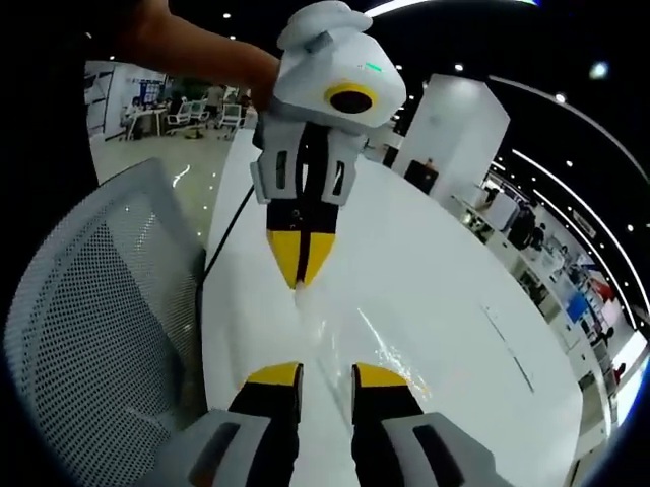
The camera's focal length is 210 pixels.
In terms of depth, which comes first from the camera: point [391, 381] or point [248, 177]? Reply in plain English.
Answer:
Point [391, 381] is closer.
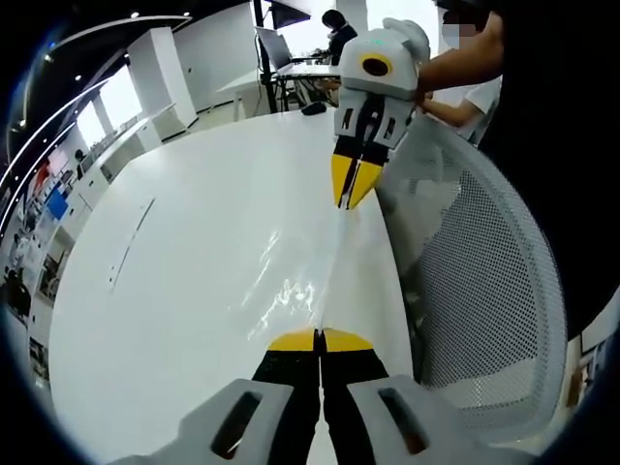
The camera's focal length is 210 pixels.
In terms of depth, which comes first from the camera: point [213, 353] or point [469, 312]? Reply in plain English.
Answer:
Point [469, 312] is closer.
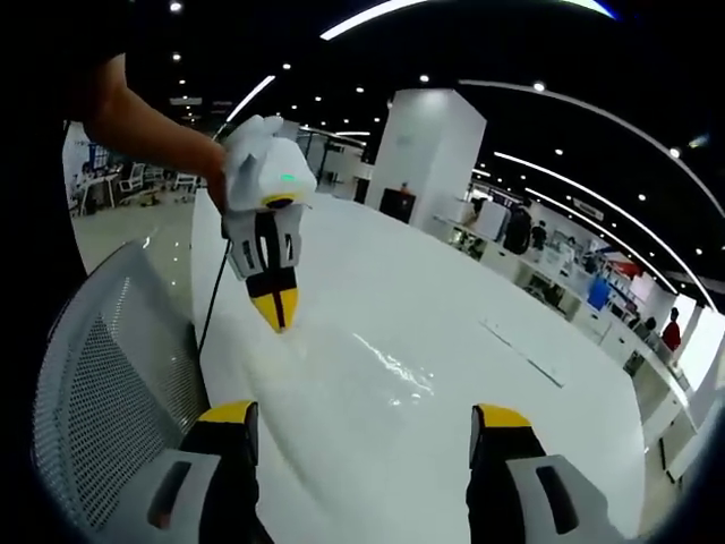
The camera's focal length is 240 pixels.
In terms of depth, which comes first from the camera: point [181, 236] or point [526, 161]? Reply in plain English.
Answer:
Point [181, 236] is closer.
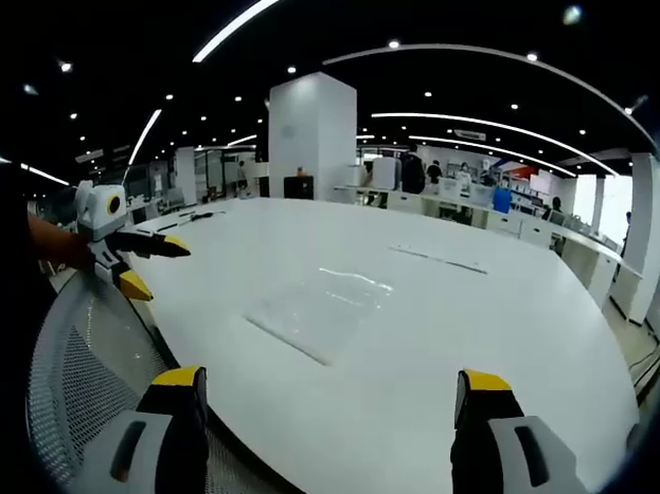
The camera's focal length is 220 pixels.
In terms of depth, which comes first from the camera: point [432, 142] or point [311, 198]? Reply in plain English.
Answer:
Point [311, 198] is closer.
